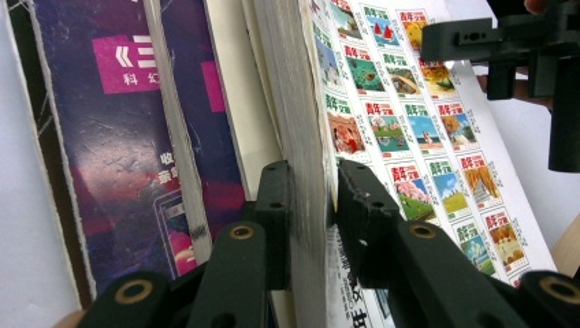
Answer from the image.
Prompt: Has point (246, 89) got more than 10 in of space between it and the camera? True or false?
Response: False.

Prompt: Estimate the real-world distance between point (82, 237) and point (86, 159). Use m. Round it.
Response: roughly 0.03 m

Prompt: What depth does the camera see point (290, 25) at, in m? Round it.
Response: About 0.10 m.

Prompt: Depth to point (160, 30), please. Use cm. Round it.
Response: 13 cm, roughly.

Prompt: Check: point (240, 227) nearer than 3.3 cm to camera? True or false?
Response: False.

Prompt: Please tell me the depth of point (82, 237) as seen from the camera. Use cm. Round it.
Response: Roughly 10 cm from the viewpoint.

